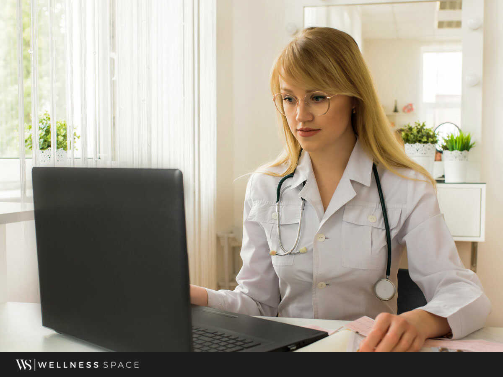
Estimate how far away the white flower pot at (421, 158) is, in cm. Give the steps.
Opposite edges: (431, 143), (431, 175)
True span ≈ 17.6 cm
Apparent span = 175 - 143 = 32 px
Focal length ≈ 500 px
Depth = focal length × true span / apparent span = 500 × 17.6 / 32 = 275.0 cm
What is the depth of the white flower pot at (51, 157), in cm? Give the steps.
Opposite edges: (39, 157), (67, 157)
True span ≈ 9.5 cm
Apparent span = 67 - 39 = 28 px
Depth = focal length × true span / apparent span = 500 × 9.5 / 28 = 169.6 cm
